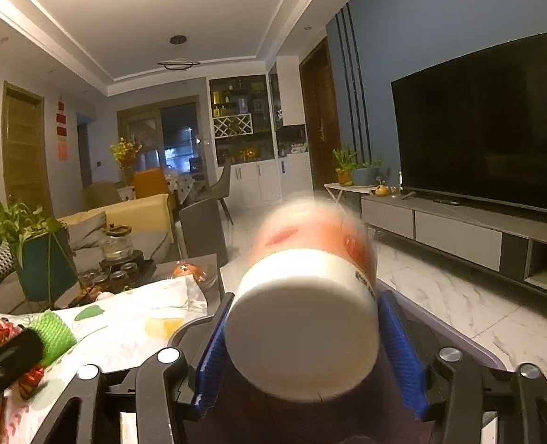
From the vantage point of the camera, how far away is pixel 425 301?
1.221 meters

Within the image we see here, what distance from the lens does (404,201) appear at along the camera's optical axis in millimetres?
1801

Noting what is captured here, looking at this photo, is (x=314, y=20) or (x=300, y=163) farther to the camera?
(x=300, y=163)

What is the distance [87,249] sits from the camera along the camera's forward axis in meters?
1.646

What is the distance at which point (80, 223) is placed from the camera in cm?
183.8

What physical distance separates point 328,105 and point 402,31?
70.56 inches

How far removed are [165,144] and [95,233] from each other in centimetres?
321.5

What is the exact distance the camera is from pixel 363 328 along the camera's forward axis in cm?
8.2

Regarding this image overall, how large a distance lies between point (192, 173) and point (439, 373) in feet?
16.470

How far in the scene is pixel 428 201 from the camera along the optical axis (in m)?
1.695

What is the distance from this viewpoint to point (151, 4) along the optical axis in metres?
2.168

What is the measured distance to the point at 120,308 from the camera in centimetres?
40.2

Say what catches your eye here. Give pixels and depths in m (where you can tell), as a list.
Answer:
- open marble floor [520, 343]: 0.716 m
- bin [473, 349]
- low cabinet [497, 236]: 0.977 m
- TV [492, 118]: 1.092 m
- orange paper cup [304, 297]: 0.082 m

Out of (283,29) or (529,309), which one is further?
(283,29)

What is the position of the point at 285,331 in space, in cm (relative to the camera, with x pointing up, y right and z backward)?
(-3.4, 0.3, -8.6)

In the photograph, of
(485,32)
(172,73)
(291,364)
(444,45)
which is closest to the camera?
(291,364)

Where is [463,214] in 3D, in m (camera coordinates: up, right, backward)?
(0.046, 0.975, -1.272)

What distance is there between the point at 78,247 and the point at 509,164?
263.9 centimetres
